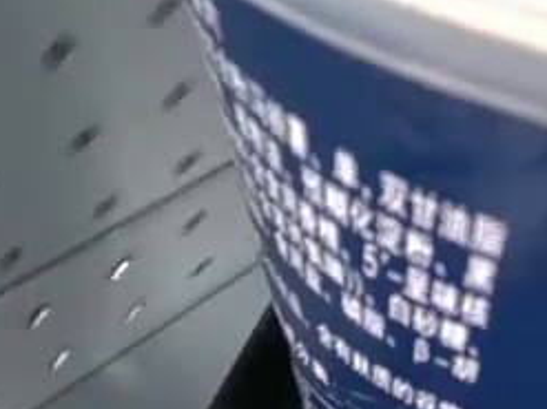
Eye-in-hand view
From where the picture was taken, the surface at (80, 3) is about 6 inches away.
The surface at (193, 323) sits 10 inches from the camera.
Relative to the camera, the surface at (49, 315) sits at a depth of 8 inches.
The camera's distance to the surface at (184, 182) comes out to 8 inches.
